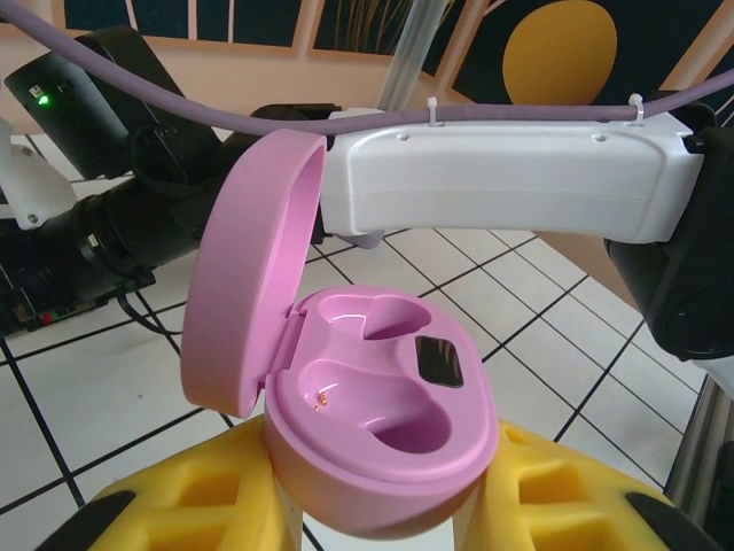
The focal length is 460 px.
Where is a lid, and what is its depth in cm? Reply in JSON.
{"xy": [256, 240], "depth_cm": 6.5}
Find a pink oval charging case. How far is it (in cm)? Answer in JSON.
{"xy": [381, 419], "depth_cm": 7.7}
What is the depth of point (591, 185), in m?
0.219
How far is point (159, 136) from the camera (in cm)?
23.1
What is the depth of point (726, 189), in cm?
19.4
